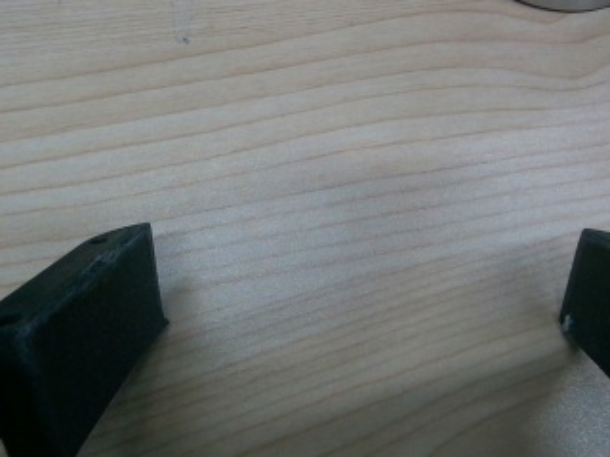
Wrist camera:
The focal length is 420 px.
how far past the spot at pixel 113,292 is the spot at pixel 378,202, depth-wise
A) 3.9 cm
B) 0.8 cm
C) 1.4 cm
D) 2.3 cm
A
What's the depth of the spot at pixel 222,25 in this frame?
A) 14.0 cm
B) 30.0 cm
A
depth of the spot at pixel 553,96
A) 27.2 cm
B) 12.3 cm
C) 18.3 cm
D) 40.4 cm
B
Let me know the depth of the spot at pixel 60,246.
A) 22.1 cm
B) 5.3 cm
C) 10.8 cm
D) 45.2 cm
C
The spot at pixel 10,42 is how far from the spot at pixel 527,250?
A) 4.8 cm
B) 2.5 cm
C) 17.0 cm
D) 9.0 cm
C
If I'm looking through this camera, how far away is the spot at pixel 527,250?
A) 6.2 cm
B) 10.3 cm
B
How far off is the spot at pixel 10,42 from whoever took this picture?
A) 13.8 cm
B) 25.4 cm
A
